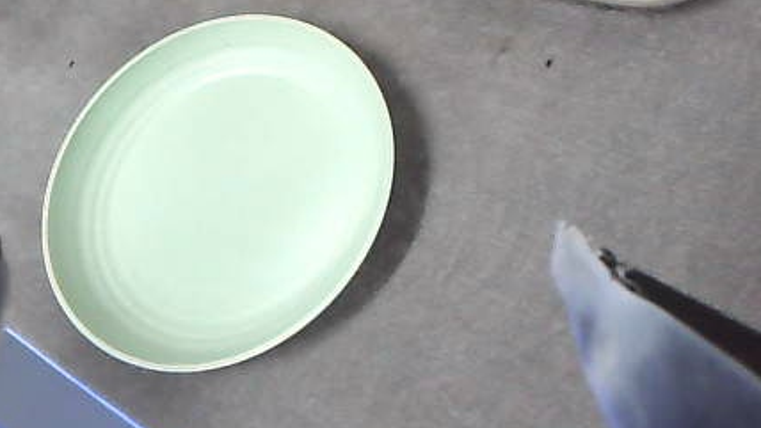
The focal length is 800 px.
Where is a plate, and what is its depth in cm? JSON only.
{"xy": [219, 182], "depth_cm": 43.9}
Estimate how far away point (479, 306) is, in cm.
36.3
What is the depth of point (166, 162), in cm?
45.8
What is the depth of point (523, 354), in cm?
34.7
